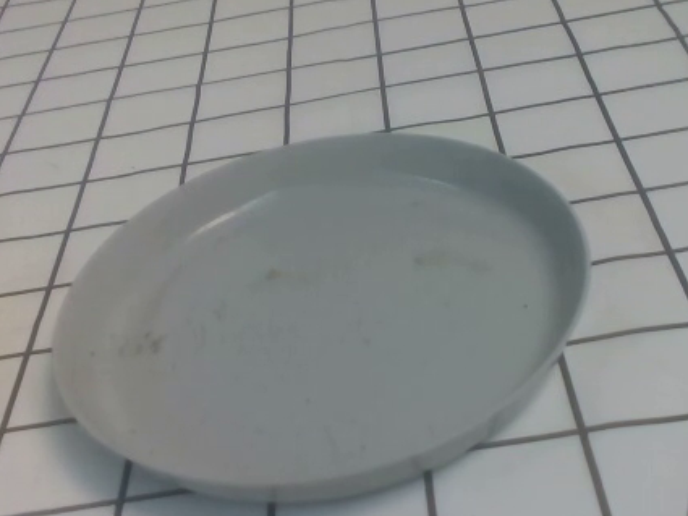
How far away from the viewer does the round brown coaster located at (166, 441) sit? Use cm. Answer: round brown coaster not visible
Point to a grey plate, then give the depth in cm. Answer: (326, 309), 36.3 cm
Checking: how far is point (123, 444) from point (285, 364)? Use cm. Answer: around 6.0 cm
